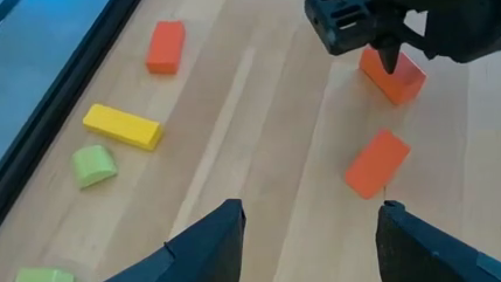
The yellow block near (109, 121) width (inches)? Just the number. 1.1
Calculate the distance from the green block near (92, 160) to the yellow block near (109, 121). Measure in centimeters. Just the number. 4.3
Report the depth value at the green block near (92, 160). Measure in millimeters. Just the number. 336
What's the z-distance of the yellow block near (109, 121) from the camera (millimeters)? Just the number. 358
